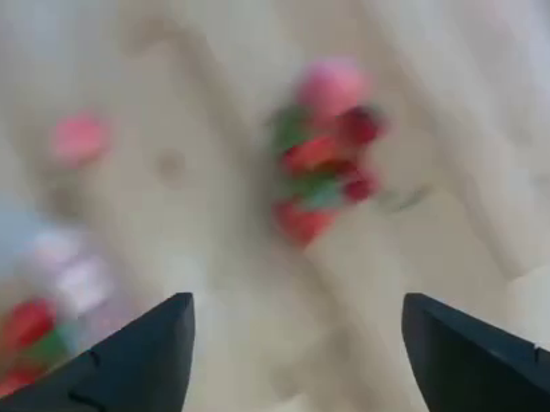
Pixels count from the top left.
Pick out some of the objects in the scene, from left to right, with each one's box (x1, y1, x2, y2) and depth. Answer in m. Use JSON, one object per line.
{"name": "red toy strawberry", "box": [1, 299, 55, 353], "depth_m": 0.225}
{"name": "pink round toy", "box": [51, 113, 110, 168], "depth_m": 0.239}
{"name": "red toy strawberry", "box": [276, 201, 335, 247], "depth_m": 0.235}
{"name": "red toy strawberry", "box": [283, 136, 337, 176], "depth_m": 0.225}
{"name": "pink round toy", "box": [298, 58, 368, 121], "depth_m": 0.242}
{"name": "red toy strawberry", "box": [339, 106, 384, 146], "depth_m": 0.239}
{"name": "red toy strawberry", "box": [343, 165, 377, 203], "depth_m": 0.235}
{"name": "dark red berry", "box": [345, 180, 373, 203], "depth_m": 0.235}

